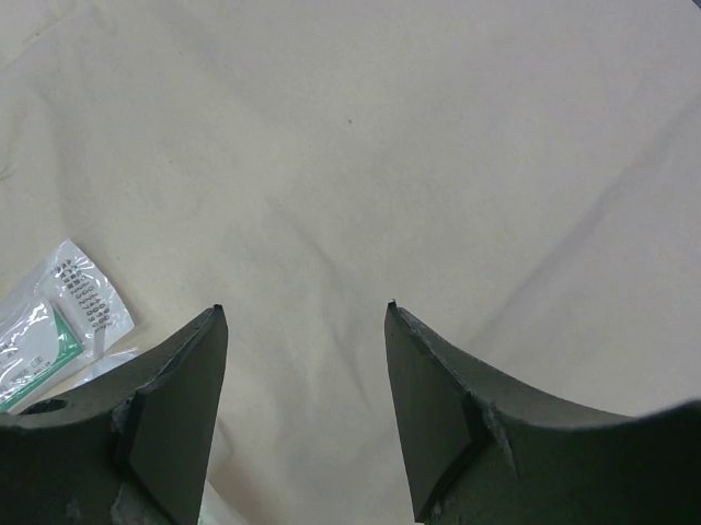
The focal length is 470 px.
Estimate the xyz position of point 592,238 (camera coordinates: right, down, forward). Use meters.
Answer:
(0.142, -0.014, 0.292)

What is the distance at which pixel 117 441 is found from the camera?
63 mm

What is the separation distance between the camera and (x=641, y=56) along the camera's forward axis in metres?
0.322

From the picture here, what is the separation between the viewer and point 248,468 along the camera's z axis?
0.234 metres

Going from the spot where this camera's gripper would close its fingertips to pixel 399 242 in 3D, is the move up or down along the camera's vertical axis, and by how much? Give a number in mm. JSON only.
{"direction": "up", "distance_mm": 29}

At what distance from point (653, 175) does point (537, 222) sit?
0.085 meters

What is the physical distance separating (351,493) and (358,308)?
9.5cm

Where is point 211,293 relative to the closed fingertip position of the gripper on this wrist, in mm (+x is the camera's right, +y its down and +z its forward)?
(-59, -1, 98)

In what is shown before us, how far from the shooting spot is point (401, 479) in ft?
0.810

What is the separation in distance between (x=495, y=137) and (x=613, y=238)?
92 millimetres

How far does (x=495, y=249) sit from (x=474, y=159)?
5.6 cm

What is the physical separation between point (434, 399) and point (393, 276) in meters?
0.173

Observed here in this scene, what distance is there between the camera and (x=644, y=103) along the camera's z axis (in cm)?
31.6

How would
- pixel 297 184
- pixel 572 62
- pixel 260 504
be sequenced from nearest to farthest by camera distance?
pixel 260 504, pixel 297 184, pixel 572 62

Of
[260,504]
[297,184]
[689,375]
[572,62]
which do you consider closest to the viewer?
[260,504]

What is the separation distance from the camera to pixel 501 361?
0.268 meters

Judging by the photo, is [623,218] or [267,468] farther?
[623,218]

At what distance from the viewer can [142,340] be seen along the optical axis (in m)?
0.235

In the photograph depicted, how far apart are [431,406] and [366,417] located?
16.2cm

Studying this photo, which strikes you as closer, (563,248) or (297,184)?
(297,184)

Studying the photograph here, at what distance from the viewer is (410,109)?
28.7 cm

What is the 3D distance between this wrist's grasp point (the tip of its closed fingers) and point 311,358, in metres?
0.107

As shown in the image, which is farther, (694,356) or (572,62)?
(572,62)

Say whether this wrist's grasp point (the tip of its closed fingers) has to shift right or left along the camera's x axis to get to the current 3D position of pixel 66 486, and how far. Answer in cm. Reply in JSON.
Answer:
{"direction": "left", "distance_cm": 1.9}

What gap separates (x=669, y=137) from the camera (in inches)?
12.36

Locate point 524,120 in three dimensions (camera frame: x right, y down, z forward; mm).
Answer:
(105, -87, 298)

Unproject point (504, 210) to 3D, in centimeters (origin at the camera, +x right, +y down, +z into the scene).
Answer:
(8.9, -3.0, 28.5)
